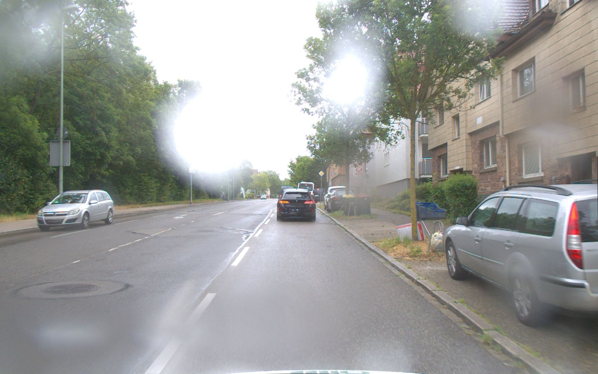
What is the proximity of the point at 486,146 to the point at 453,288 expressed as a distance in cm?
1556

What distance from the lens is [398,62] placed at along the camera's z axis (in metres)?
12.3

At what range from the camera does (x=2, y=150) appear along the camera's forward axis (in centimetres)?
2722

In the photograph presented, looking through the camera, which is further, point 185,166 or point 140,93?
point 185,166

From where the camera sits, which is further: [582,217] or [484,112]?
[484,112]

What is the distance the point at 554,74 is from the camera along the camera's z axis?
51.0ft

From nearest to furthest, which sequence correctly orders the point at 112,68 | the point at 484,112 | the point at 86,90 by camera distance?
the point at 484,112
the point at 112,68
the point at 86,90

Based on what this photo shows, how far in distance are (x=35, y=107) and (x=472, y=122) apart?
26578 millimetres

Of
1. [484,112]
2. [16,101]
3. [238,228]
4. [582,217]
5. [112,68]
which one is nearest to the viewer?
[582,217]

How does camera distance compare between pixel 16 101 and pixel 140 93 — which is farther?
pixel 140 93

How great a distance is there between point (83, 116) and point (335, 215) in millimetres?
18803

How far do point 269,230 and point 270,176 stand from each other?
4757 mm

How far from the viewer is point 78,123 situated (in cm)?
3392

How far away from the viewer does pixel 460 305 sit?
662 centimetres

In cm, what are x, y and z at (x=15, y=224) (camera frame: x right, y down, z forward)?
(-1315, 175, 2291)

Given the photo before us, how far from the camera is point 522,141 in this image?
17971mm

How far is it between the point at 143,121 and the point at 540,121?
32424mm

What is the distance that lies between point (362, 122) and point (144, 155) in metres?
26.3

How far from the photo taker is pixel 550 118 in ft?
51.7

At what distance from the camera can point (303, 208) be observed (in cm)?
2329

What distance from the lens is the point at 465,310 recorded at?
6.30 metres

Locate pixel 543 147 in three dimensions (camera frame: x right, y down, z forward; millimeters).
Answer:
(8088, -1175, 16988)

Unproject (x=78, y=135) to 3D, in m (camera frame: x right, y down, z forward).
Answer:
(-14.14, -2.89, 31.57)
